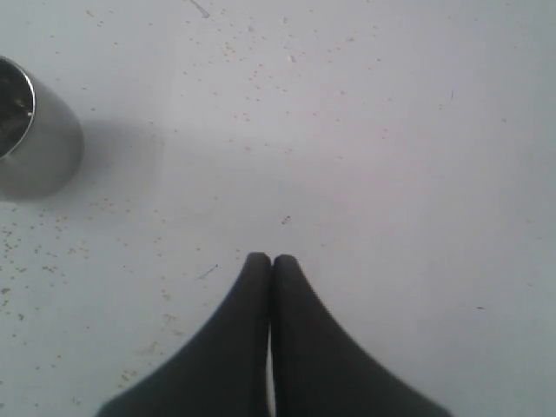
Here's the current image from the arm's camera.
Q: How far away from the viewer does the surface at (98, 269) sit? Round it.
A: ~30 cm
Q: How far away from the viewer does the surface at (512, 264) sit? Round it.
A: ~31 cm
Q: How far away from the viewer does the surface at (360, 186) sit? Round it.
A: ~32 cm
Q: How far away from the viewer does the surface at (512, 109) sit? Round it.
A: ~35 cm
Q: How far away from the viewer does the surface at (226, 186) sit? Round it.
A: ~32 cm
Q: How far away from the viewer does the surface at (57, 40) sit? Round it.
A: ~35 cm
